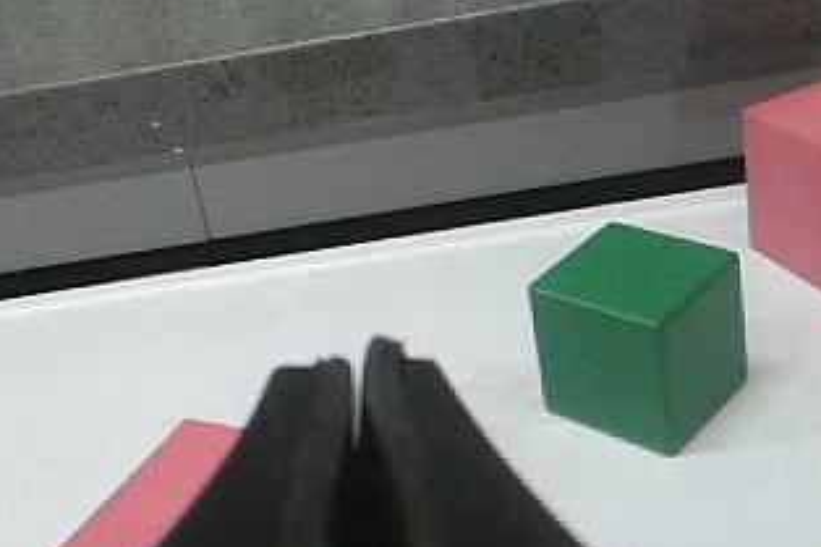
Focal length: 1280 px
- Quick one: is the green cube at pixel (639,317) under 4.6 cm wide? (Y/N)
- N
